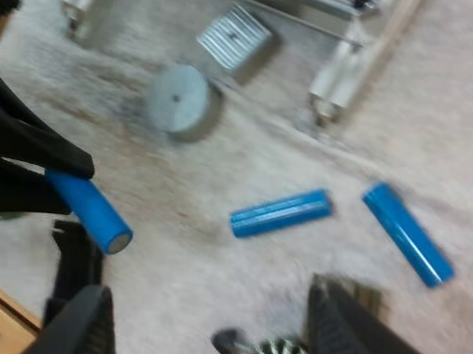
Exceeds 4 cm in width: the blue cylinder @ <424, 256>?
A: No B: Yes
A
Let me know the depth of the blue cylinder @ <424, 256>.
A: 33 cm B: 57 cm
A
Figure out the length of the blue cylinder @ <424, 256>.
A: 4 cm B: 7 cm C: 10 cm
B
